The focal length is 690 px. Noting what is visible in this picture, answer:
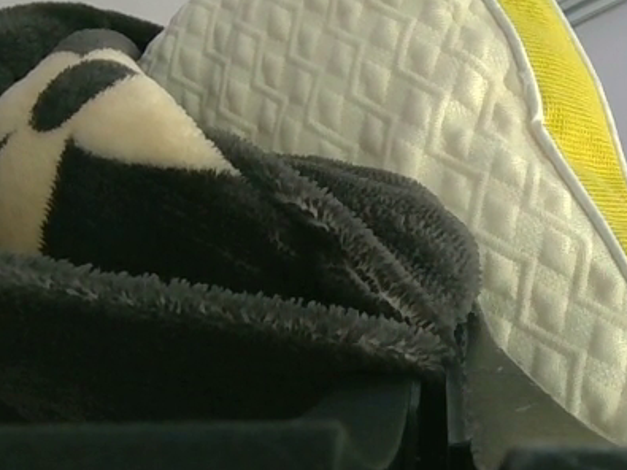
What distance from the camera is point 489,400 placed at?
89mm

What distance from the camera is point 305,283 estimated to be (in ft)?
0.344

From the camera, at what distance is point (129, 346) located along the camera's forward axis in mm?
99

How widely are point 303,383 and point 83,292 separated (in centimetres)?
3.1

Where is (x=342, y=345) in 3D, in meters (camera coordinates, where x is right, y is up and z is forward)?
(0.004, -0.015, 0.092)

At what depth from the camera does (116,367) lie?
0.101 metres

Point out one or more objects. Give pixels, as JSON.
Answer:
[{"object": "pillow", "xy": [423, 105]}]

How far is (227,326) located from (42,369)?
29 mm

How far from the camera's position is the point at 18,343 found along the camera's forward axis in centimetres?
10.3

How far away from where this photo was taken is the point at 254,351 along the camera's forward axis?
0.312 ft

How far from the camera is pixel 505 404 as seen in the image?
0.087m

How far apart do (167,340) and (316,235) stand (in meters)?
0.025

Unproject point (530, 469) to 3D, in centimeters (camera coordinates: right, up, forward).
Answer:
(1.1, -1.2, 3.4)

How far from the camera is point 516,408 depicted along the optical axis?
85mm
